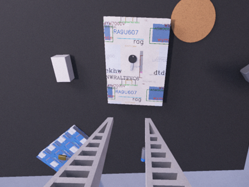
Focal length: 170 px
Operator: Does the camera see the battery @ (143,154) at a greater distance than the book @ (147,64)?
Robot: yep
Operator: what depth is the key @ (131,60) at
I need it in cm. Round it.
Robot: 39
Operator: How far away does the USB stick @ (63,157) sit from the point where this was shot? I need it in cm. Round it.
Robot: 56
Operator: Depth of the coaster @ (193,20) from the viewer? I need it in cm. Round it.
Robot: 36
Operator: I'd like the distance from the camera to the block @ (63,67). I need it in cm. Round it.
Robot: 42
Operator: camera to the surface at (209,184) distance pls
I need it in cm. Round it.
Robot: 177
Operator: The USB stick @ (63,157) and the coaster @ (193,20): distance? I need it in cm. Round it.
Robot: 54
